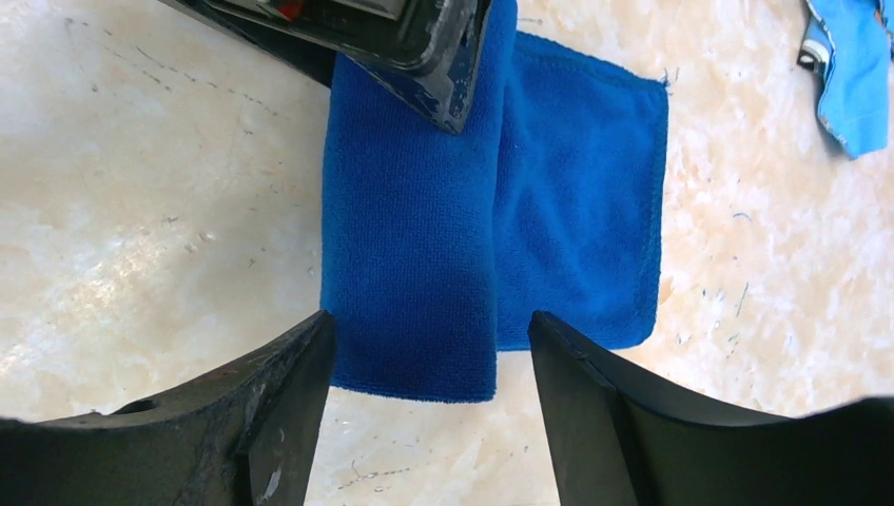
From the lens, the blue towel @ (560,139) is about 21 cm away.
With respect to the fingers, the blue towel @ (560,139) is located on the right.
